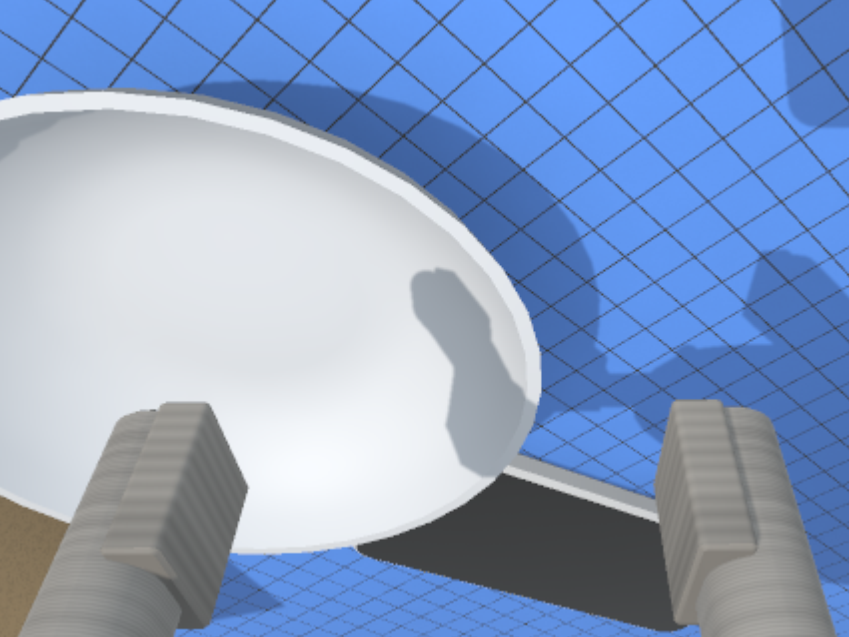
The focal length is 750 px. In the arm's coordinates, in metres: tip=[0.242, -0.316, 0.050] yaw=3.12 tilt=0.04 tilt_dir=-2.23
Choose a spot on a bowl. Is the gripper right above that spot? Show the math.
Bowl: pixel (176, 296)
Where the gripper would land: (457, 238)
Error right in the picture ≈ -0.068 m
Error up in the picture ≈ -0.033 m
Picture right, in the arm's axes = (cos(yaw), sin(yaw)) = (cos(3.12), sin(3.12)) = (-1.000, 0.022)
Picture up, in the arm's axes = (-sin(yaw), cos(yaw)) = (-0.022, -1.000)
Move = error right × picture right + error up × picture up = -0.068 × (-1.000, 0.022) + (-0.033) × (-0.022, -1.000) = (0.069, 0.032) m
Target = tip + move = (0.242, -0.316) + (0.069, 0.032) = (0.311, -0.284) m
Length of the move = √(0.069² + 0.032²) = 0.076 m
Lined up (within 0.02 m)? 0.076 ≥ 0.02, so no
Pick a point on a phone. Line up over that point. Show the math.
Phone: pixel (548, 544)
Where the gripper would land: (457, 238)
Error right in the picture ≈ 0.021 m
Error up in the picture ≈ -0.147 m
Picture right, in the arm's axes = (cos(yaw), sin(yaw)) = (cos(3.12), sin(3.12)) = (-1.000, 0.022)
Picture up, in the arm's axes = (-sin(yaw), cos(yaw)) = (-0.022, -1.000)
Move = error right × picture right + error up × picture up = 0.021 × (-1.000, 0.022) + (-0.147) × (-0.022, -1.000) = (-0.018, 0.147) m
Target = tip + move = (0.242, -0.316) + (-0.018, 0.147) = (0.224, -0.169) m
Length of the move = √((-0.018)² + 0.147²) = 0.148 m
Already lined up (within 0.02 m)? 0.148 ≥ 0.02, so no
